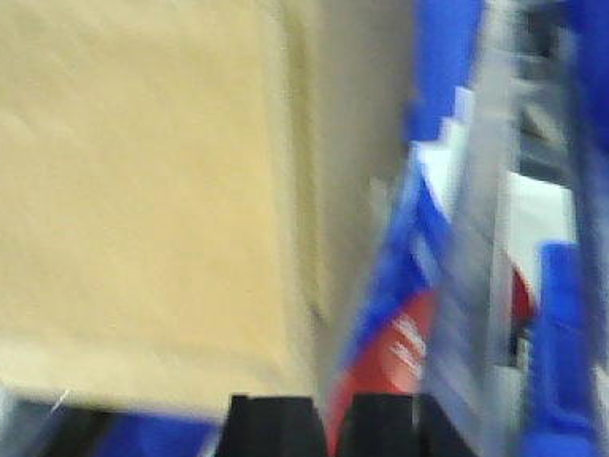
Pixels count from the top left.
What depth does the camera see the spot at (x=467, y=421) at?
roughly 0.353 m
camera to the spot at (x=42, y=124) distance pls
roughly 0.280 m
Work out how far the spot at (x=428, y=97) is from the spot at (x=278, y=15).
roughly 0.376 m
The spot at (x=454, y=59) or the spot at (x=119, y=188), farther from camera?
the spot at (x=454, y=59)
